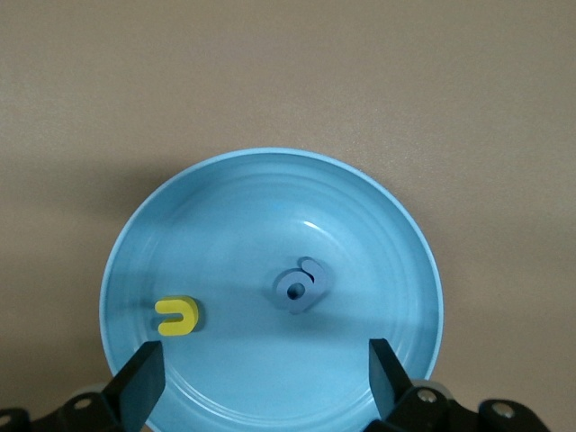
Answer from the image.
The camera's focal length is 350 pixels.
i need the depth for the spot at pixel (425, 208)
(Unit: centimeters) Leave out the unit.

21.8

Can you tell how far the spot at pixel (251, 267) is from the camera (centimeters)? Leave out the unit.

21.6

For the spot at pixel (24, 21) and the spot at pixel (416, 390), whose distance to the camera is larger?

spot at pixel (24, 21)

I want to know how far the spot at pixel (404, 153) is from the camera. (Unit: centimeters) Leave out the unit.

21.4

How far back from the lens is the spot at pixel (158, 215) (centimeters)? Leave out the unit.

19.8

